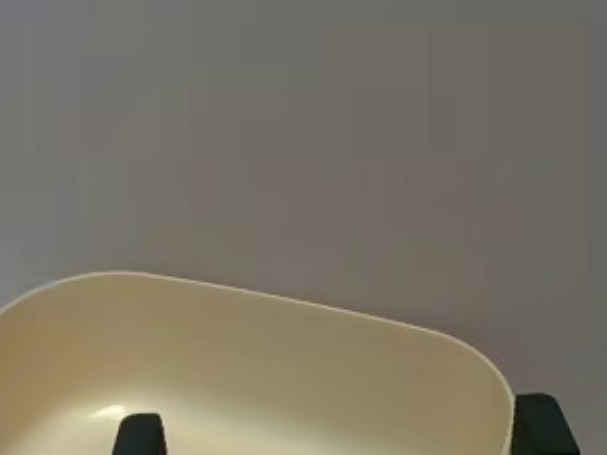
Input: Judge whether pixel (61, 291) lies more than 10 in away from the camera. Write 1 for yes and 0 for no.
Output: 1
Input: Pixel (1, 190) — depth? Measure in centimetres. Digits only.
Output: 43.2
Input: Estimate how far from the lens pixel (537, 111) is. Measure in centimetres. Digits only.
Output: 30.4
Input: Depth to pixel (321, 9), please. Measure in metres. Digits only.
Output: 0.319
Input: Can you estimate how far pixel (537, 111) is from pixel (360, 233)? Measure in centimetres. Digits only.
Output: 9.5
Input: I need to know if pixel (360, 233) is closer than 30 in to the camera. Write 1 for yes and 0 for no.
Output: 1
